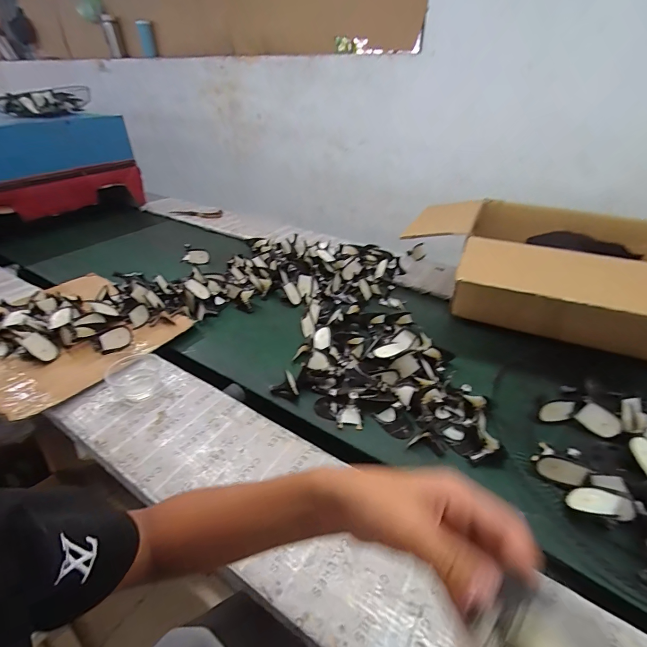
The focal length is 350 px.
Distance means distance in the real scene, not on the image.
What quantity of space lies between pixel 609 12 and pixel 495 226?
3.811ft

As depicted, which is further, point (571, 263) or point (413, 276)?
point (413, 276)

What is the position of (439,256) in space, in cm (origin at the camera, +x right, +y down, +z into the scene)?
(36.7, -21.2, 111.3)

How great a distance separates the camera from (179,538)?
1.128 feet

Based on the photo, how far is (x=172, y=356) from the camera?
73.8 cm

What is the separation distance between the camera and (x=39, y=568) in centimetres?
23.6

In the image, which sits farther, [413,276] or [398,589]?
[413,276]

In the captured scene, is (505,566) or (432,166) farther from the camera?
(432,166)

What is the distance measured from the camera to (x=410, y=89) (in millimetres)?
1660

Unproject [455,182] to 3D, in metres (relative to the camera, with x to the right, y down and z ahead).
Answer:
(0.662, -0.707, 1.765)

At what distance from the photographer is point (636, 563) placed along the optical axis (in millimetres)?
446

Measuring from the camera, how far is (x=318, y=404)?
2.114 feet

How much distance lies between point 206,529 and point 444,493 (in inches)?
9.12

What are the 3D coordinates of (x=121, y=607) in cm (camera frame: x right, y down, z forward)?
(-58.7, 82.4, 102.6)

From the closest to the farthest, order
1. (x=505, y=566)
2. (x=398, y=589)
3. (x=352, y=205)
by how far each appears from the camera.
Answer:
(x=505, y=566) < (x=398, y=589) < (x=352, y=205)

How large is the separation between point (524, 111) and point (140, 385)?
6.128 feet

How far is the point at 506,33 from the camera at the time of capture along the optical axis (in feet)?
4.728

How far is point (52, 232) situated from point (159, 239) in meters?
0.384

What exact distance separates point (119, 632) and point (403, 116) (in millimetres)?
2262

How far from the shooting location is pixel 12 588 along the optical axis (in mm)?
218

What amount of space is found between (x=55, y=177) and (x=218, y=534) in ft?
4.899

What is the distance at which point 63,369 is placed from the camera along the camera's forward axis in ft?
2.268

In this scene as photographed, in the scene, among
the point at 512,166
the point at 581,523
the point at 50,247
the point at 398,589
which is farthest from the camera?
the point at 512,166
